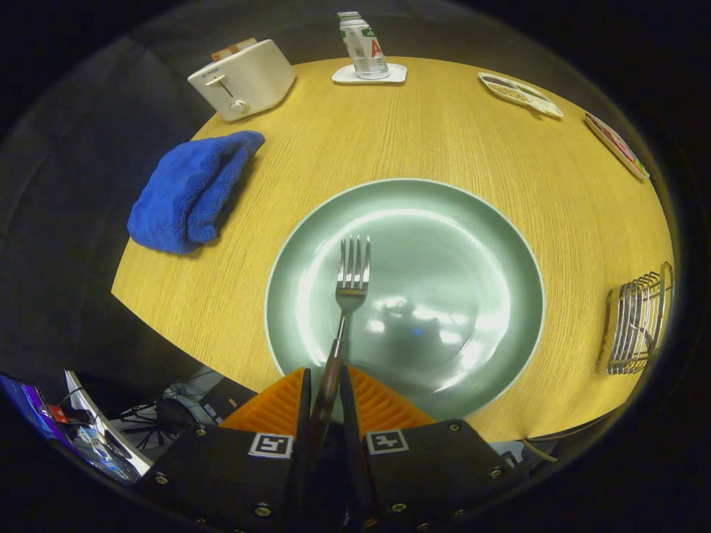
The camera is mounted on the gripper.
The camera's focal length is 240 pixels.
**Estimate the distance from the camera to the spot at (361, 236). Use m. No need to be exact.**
0.19 meters.

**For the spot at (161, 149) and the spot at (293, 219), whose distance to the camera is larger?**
The spot at (161, 149).

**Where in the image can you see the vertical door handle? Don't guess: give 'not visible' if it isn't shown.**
not visible

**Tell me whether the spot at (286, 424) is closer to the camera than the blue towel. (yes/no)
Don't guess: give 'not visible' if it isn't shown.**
Yes.

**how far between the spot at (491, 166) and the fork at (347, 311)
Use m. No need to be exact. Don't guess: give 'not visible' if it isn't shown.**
0.23 meters.

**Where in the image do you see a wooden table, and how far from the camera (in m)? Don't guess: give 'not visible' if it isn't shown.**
(421, 126), 0.25 meters

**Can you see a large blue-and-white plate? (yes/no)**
No.

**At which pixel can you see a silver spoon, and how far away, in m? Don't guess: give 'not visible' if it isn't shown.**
not visible

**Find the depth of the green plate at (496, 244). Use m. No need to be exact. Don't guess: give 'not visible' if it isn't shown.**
0.16 meters.

